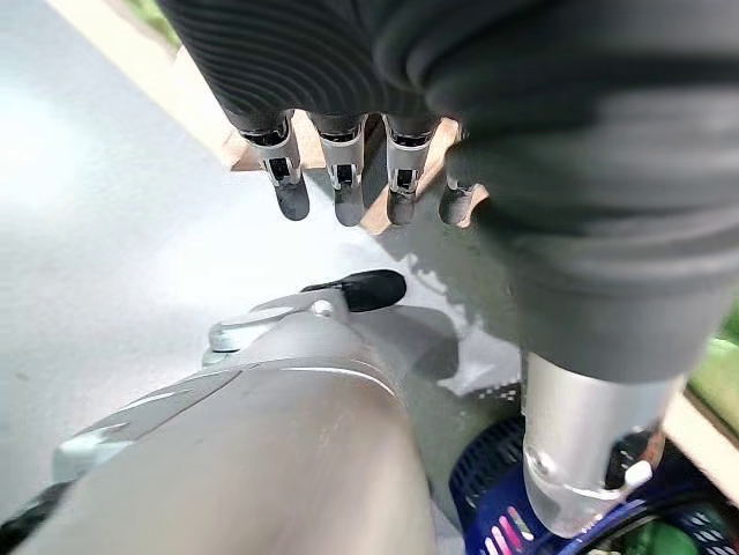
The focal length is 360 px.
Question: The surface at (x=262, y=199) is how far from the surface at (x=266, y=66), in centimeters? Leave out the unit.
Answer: 60.9

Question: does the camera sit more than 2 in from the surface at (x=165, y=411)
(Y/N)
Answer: Y

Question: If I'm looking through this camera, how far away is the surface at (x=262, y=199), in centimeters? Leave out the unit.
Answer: 64.0

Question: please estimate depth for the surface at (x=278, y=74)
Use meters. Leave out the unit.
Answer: 0.076

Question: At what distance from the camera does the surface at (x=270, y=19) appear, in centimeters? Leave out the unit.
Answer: 6.1

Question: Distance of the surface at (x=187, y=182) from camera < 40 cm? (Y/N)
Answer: N

